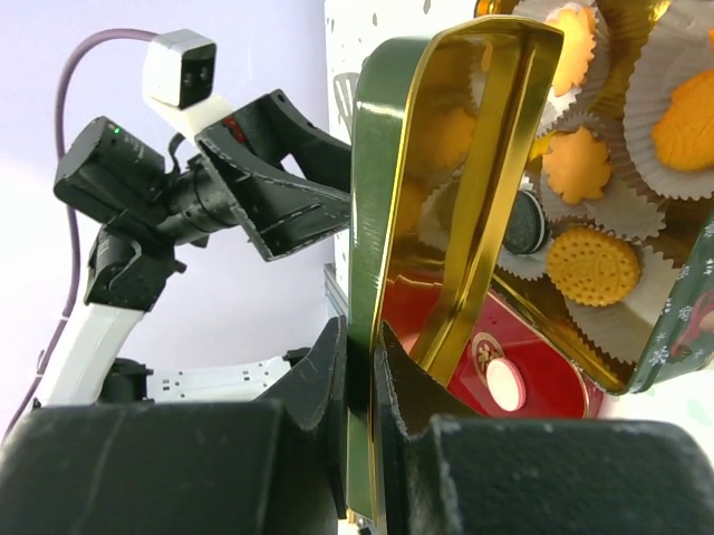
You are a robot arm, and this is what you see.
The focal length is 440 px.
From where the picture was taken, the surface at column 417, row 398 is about 8.0cm away.
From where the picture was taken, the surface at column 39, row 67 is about 62.5cm away.
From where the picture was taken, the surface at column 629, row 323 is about 23.2cm away.
